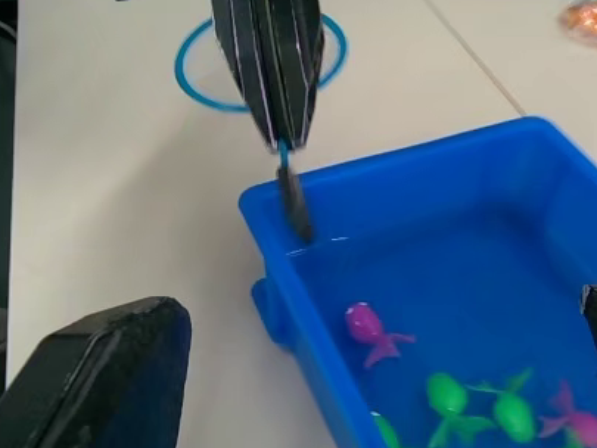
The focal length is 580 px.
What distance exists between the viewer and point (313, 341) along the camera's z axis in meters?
0.232

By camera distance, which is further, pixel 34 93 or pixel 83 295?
pixel 34 93

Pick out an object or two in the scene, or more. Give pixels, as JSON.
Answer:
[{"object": "blue ring", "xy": [186, 77]}]

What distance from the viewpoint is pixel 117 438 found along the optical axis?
0.217 ft

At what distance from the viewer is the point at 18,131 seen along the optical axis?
45.4cm

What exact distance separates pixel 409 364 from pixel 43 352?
0.243 metres

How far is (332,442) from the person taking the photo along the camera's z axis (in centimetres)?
27.0

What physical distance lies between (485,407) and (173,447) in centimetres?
22.0

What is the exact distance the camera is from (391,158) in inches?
12.26

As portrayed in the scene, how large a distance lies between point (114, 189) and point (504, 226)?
26.1cm

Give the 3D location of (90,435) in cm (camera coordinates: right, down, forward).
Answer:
(-2.2, 2.2, 6.1)

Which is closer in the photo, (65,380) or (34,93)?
(65,380)

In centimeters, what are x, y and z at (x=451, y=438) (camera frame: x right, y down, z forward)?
(7.2, 10.2, 26.1)

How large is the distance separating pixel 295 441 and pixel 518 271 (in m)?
0.164

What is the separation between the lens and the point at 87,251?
37.2 centimetres

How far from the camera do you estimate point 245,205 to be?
0.280 metres

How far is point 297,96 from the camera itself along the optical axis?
187 mm

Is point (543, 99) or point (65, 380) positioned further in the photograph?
point (543, 99)
